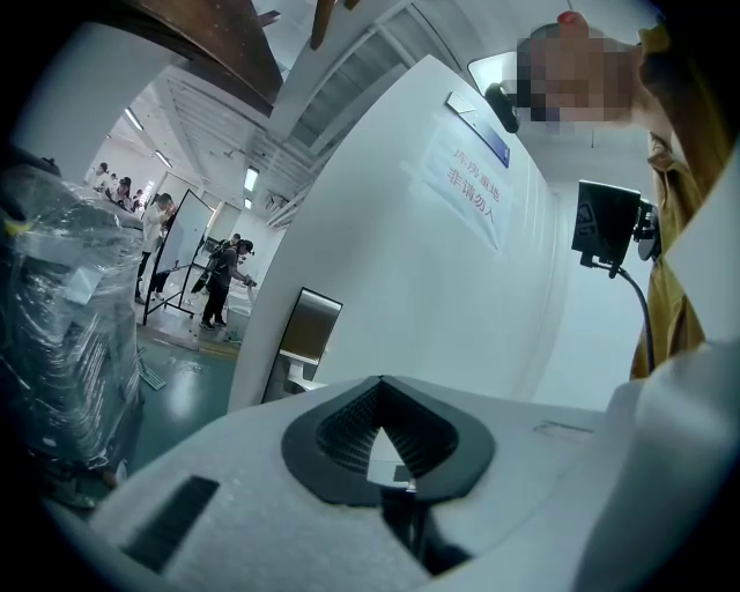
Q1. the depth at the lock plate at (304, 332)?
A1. Approx. 25.6 centimetres

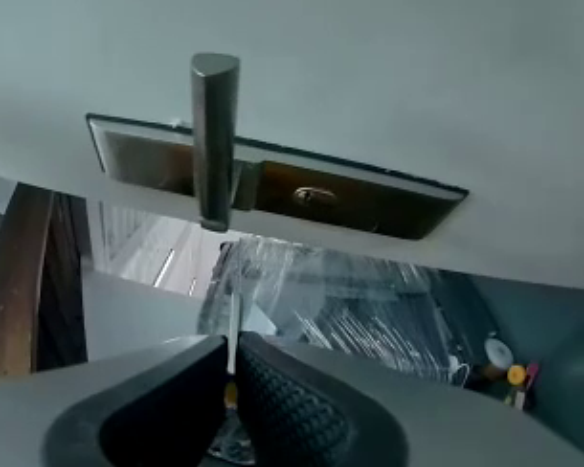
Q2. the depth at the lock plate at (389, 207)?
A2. Approx. 24.1 centimetres

